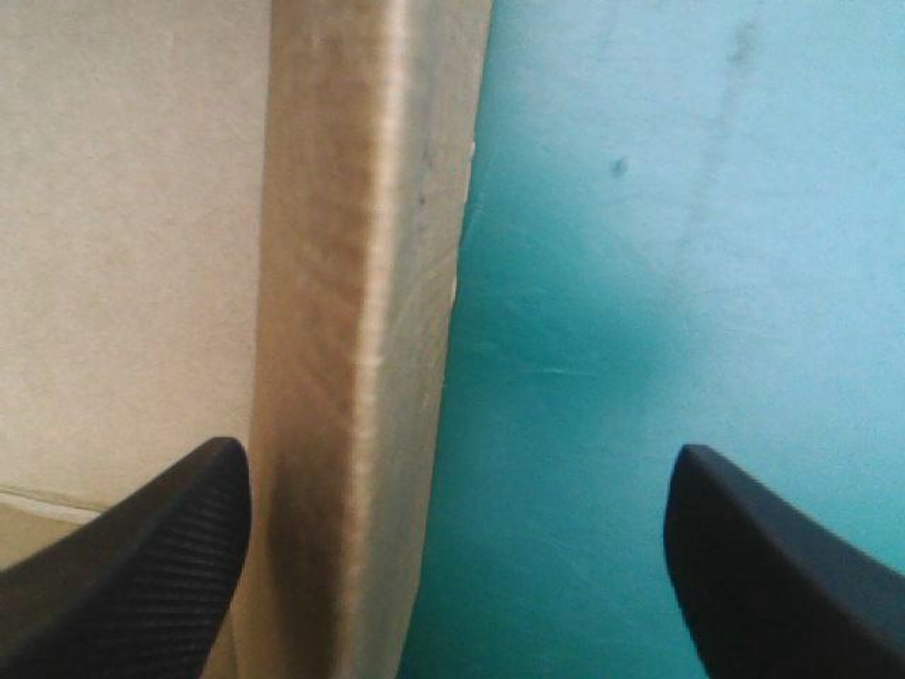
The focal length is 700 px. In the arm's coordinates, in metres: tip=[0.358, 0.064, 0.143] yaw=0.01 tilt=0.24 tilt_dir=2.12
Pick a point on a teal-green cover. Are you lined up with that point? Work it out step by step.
Teal-green cover: pixel (683, 260)
Spot straight below the gripper: (486, 390)
Error right in the image ≈ 0.048 m
Error up in the image ≈ 0.036 m
Image right, in the arm's axes = (cos(yaw), sin(yaw)) = (cos(0.01), sin(0.01)) = (1.000, 0.010)
Image up, in the arm's axes = (-sin(yaw), cos(yaw)) = (-0.010, 1.000)
Move = error right × image right + error up × image up = 0.048 × (1.000, 0.010) + 0.036 × (-0.010, 1.000) = (0.048, 0.036) m
Goal = tip + move = (0.358, 0.064) + (0.048, 0.036) = (0.406, 0.100) m
Distance to move = √(0.048² + 0.036²) = 0.060 m
Lined up (within 0.02 m)? 0.060 ≥ 0.02, so no
